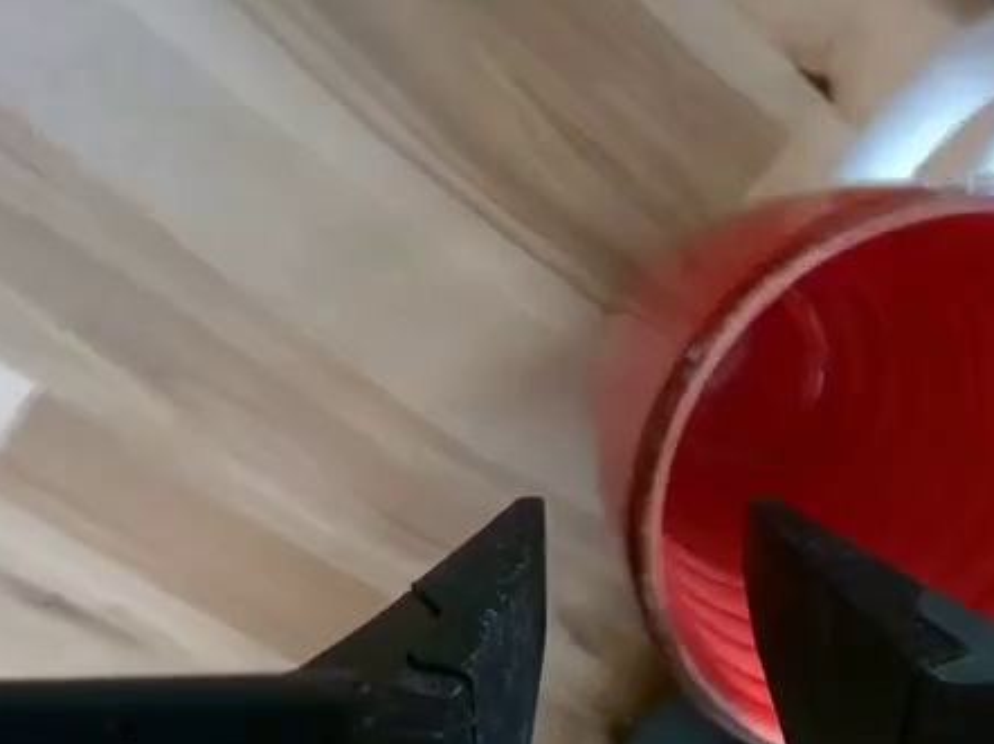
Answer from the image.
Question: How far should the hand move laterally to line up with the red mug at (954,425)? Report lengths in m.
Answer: 0.066 m right, roughly.

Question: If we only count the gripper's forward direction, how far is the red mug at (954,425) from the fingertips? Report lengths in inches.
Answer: The red mug at (954,425) is 1.7 in ahead.

